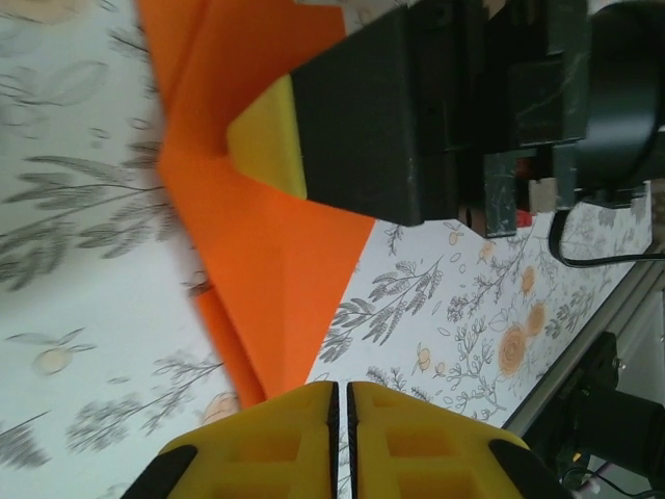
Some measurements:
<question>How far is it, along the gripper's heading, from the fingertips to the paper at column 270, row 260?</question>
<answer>approximately 8.2 cm</answer>
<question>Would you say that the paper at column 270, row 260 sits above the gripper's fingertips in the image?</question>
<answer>yes</answer>
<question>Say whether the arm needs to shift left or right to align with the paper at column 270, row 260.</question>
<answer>left</answer>
